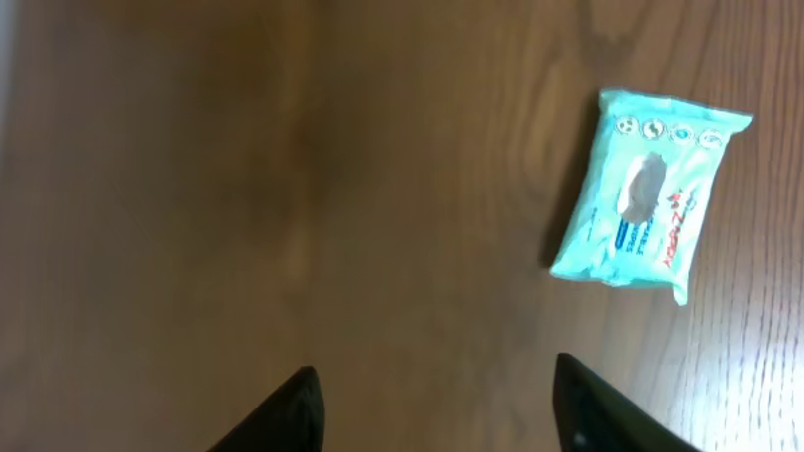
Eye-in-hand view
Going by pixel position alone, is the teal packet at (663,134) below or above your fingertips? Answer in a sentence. The teal packet at (663,134) appears above the fingertips in the photo.
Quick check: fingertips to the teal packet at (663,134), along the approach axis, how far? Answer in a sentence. Looking down the gripper's axis, the fingertips are behind the teal packet by 20.2 cm.
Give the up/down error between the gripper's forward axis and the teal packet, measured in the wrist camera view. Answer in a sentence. The up/down move of the end effector in its own frame that lines it up with the teal packet is 1.9 cm up.
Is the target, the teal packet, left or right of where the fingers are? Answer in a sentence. To reach the teal packet, the hand has to go right.
